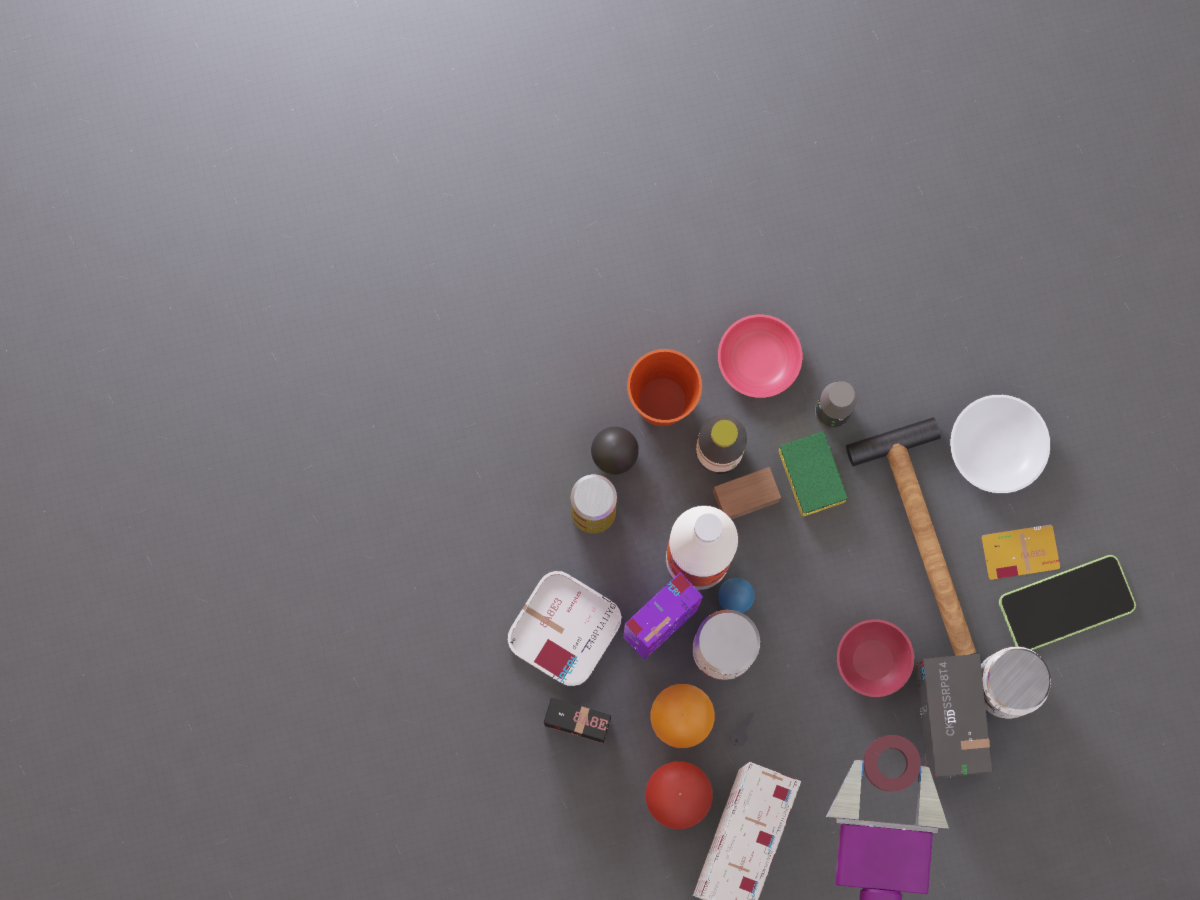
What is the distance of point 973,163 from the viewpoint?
3362 millimetres

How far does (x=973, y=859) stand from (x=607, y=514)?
594 mm

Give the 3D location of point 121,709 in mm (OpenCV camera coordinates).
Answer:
(-564, 306, 3259)

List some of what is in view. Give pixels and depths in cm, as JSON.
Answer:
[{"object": "ball", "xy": [736, 595], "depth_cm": 323.8}, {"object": "box", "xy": [577, 720], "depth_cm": 317.4}]

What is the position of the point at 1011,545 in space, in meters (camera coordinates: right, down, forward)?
(0.490, 0.114, 3.291)

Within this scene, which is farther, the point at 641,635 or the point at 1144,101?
the point at 1144,101

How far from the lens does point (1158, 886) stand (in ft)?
10.602

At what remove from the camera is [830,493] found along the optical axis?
326.7cm

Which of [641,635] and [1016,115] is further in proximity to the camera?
[1016,115]

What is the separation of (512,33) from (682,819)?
0.978m

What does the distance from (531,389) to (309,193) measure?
36.2cm

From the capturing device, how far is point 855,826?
2874 mm

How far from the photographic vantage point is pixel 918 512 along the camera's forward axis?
3.271 meters

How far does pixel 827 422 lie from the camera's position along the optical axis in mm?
3277

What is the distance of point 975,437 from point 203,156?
0.993m

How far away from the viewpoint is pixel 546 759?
325.1cm

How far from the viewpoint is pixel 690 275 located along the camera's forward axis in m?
3.340
